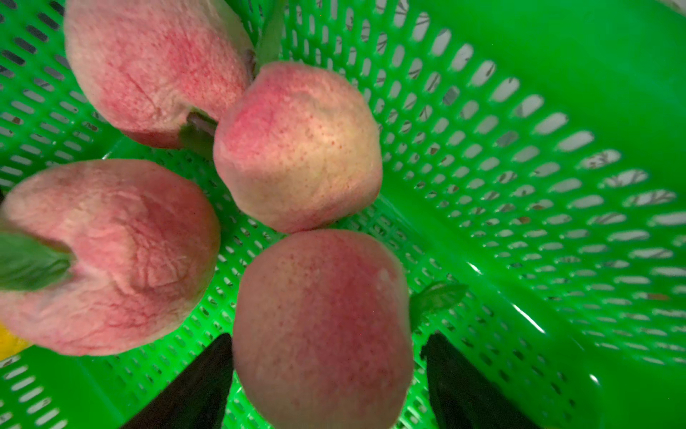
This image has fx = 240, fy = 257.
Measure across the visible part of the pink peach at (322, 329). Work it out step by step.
Physical span ≈ 5.7 cm
Edges: (233, 329), (410, 329)
Span in pixels = 410 - 233 = 177 px
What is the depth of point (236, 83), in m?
0.097
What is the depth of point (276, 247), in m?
0.083
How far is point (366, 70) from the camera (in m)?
0.096
